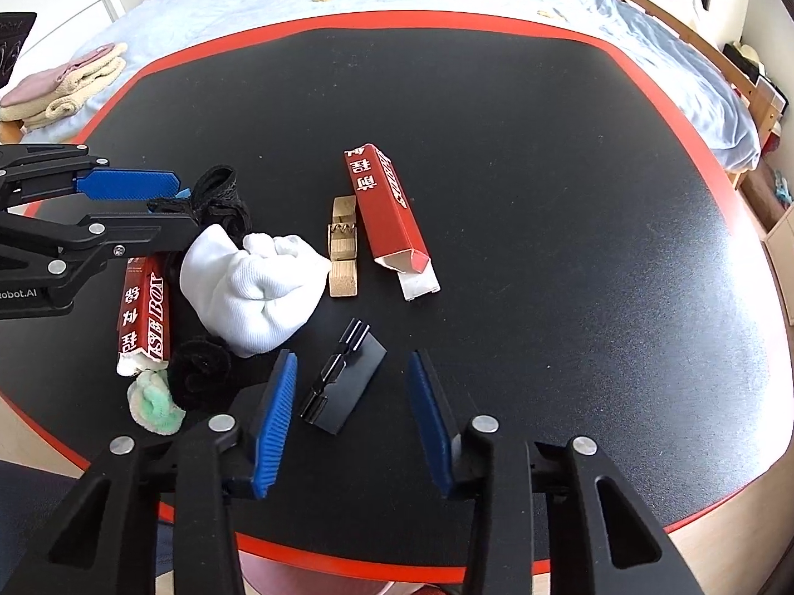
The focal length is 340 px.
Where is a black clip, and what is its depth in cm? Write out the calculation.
Position in the image: (343, 379)
Edges: (316, 427), (371, 332)
Apparent size = √((371 − 316)² + (427 − 332)²) = 110 px
Actual size ≈ 3.9 cm
Depth = focal length × actual size / apparent size = 340 × 3.9 / 110 = 12.1 cm
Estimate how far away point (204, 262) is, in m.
0.137
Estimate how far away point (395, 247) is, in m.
0.142
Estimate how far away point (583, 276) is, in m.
0.135
